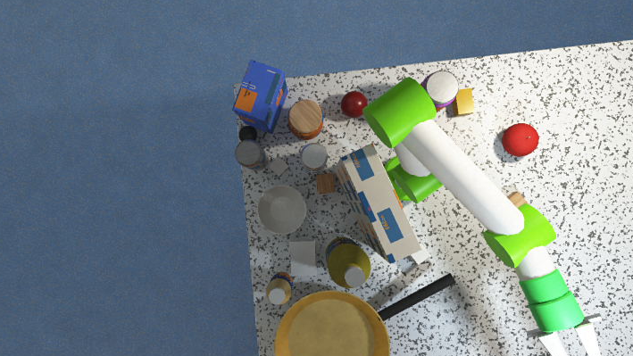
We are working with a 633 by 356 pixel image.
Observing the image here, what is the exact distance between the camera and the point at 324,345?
3.284 feet

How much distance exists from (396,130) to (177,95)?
1.390 metres

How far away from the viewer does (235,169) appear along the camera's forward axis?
187.6 centimetres

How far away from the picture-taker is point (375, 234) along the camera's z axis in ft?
2.484

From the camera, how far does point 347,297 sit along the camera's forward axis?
0.981 meters

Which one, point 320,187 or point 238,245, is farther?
point 238,245

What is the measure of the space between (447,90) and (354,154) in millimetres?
260

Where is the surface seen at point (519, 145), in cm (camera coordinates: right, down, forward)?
(40.5, -6.4, 96.8)

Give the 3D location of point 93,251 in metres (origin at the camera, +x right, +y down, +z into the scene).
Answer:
(-0.914, 0.299, 1.857)

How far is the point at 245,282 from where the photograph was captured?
73.03 inches

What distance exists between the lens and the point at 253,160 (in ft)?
2.915

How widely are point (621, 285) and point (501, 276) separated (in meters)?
0.247

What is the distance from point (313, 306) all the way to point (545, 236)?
474mm

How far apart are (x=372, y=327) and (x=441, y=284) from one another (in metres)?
0.176

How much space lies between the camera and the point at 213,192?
187.1 cm

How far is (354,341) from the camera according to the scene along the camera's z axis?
1.002m

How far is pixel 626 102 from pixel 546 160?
20.4 centimetres

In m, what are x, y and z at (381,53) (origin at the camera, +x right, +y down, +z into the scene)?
(0.257, -0.497, 1.901)

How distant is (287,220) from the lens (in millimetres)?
1013
